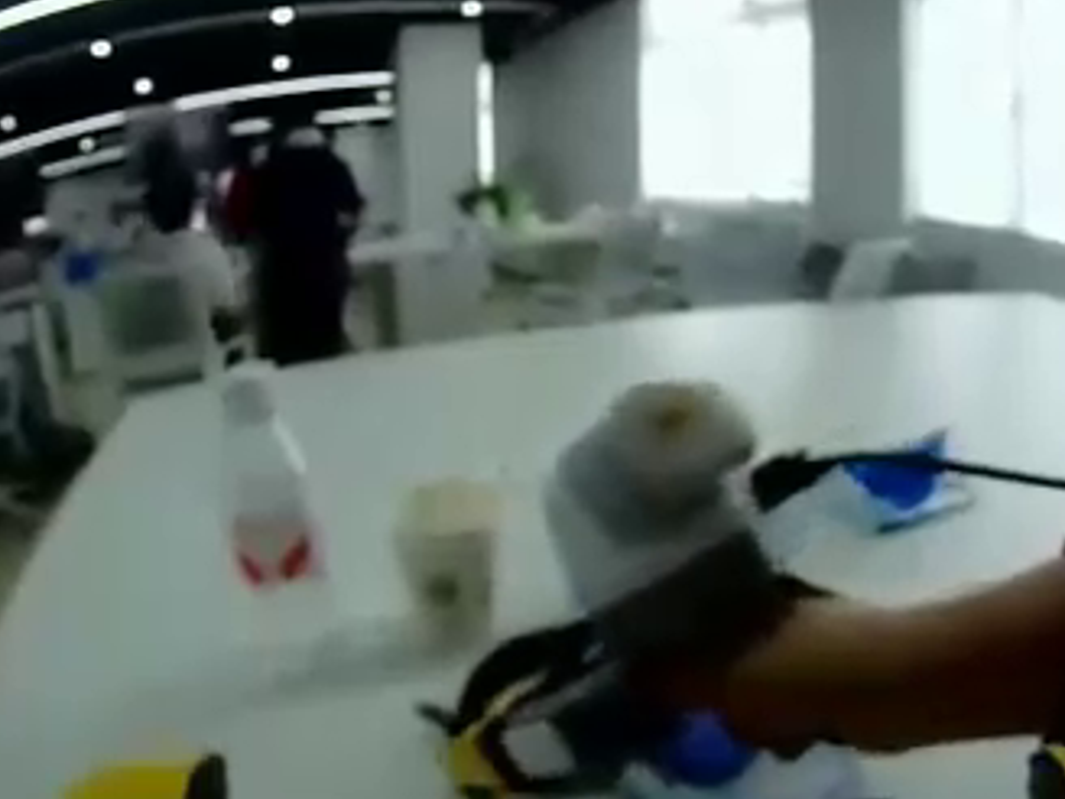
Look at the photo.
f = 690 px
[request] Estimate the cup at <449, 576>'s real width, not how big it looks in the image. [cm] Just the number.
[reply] 5.3
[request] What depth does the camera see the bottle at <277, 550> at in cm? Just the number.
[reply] 33.0
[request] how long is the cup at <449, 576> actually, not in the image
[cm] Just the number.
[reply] 9.6
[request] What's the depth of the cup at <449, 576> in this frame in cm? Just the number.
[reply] 36.9
